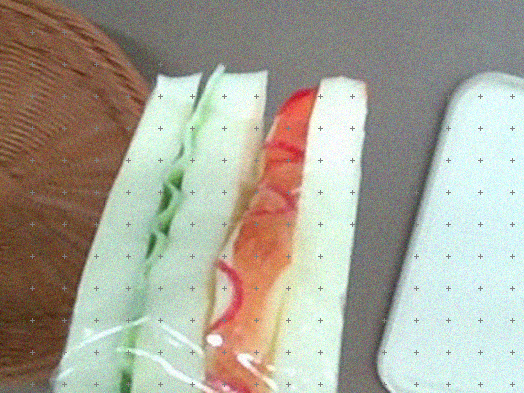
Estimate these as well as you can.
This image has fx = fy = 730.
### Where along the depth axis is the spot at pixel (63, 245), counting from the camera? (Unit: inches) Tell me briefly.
Its depth is about 22.7 in.

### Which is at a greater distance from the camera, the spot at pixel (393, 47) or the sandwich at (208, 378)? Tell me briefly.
The spot at pixel (393, 47) is deeper.

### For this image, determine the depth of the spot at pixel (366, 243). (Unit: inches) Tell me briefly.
It's about 22.7 in away.

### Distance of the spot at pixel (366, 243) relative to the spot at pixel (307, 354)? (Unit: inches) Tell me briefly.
The distance is about 18.1 in.

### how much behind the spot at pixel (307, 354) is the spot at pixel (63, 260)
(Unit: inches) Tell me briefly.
Looks like 18.0 in.

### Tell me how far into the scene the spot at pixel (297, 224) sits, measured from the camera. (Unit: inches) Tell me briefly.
Approximately 5.3 in.

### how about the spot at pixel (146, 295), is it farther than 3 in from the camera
yes

